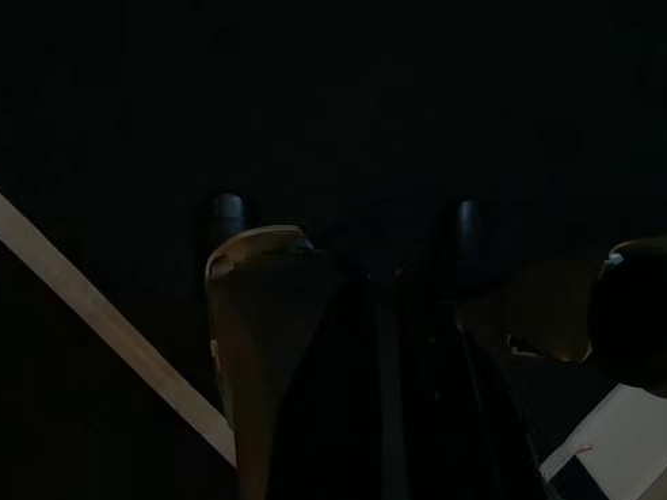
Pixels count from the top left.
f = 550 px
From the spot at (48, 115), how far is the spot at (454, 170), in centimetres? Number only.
43.3
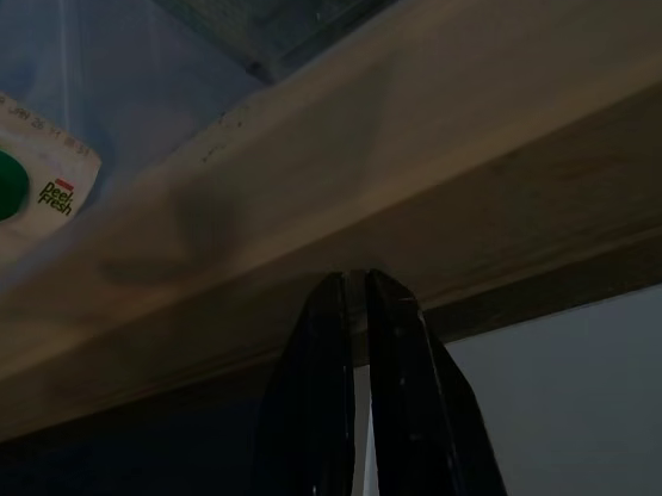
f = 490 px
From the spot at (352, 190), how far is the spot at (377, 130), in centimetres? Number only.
1.3
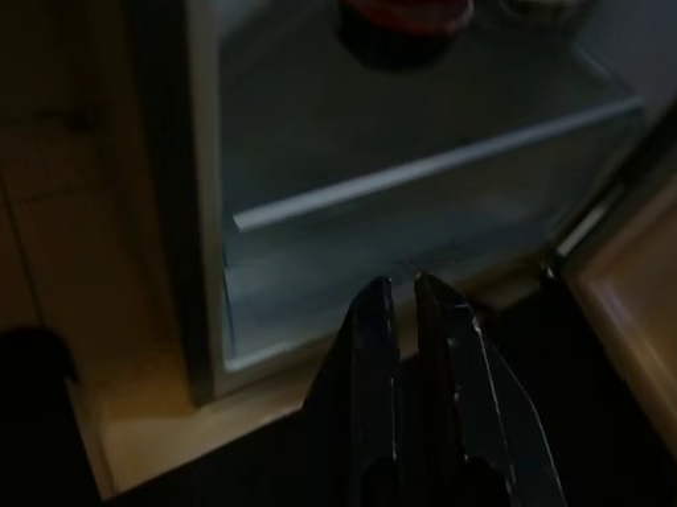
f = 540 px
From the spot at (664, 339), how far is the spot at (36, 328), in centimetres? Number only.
69.0
